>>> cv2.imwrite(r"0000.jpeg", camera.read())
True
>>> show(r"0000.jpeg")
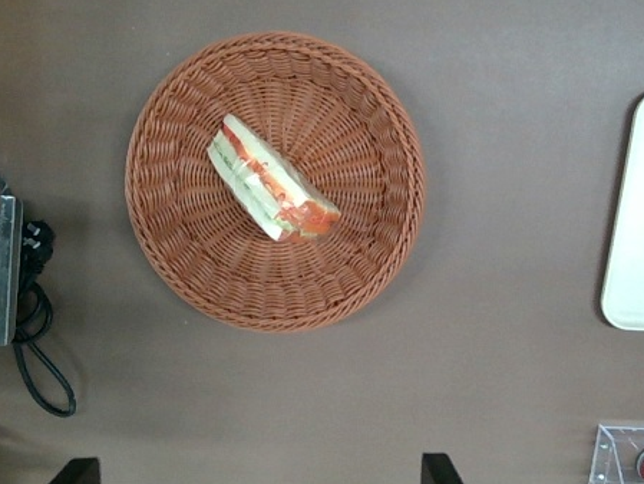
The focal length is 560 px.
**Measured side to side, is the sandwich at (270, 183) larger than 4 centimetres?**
Yes

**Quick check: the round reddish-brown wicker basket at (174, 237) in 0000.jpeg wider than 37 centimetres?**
No

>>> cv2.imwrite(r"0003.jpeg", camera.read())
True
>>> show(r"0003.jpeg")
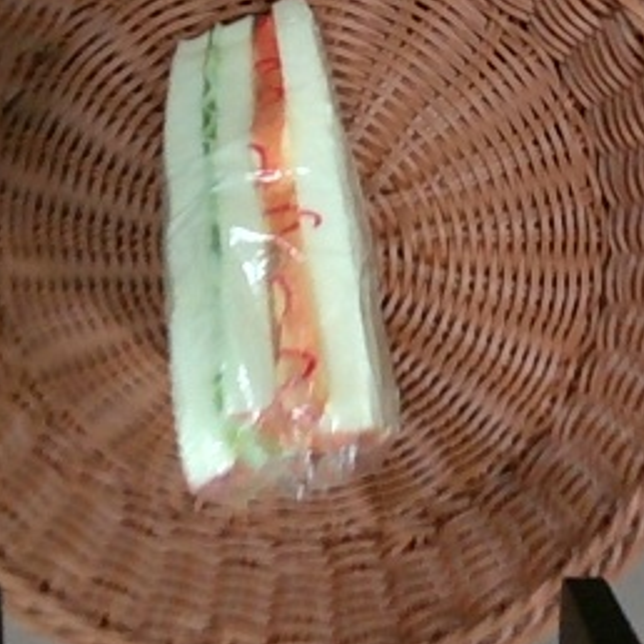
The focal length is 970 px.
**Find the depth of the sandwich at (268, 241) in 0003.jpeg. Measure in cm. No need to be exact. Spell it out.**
Twenty-six centimetres

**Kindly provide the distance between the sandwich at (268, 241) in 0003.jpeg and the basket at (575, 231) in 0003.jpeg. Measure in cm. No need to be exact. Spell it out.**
Thirteen centimetres

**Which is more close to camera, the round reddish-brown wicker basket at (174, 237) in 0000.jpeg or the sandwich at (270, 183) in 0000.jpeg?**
The sandwich

